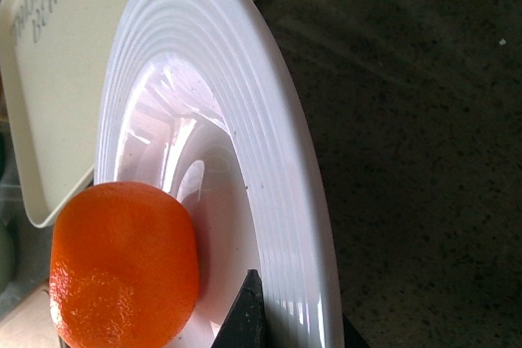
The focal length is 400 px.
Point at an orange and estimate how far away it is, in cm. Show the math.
Position in the image: (124, 262)
Edge pixels: (51, 270), (197, 270)
Span in pixels = 197 − 51 = 146 px
Real span ≈ 5.3 cm
Distance = focal length × real span ÷ span in pixels = 400 × 5.3 ÷ 146 = 14.5 cm
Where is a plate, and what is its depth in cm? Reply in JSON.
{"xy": [201, 122], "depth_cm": 15.0}
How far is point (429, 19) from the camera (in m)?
0.142
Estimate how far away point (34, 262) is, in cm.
38.6
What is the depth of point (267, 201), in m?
0.074
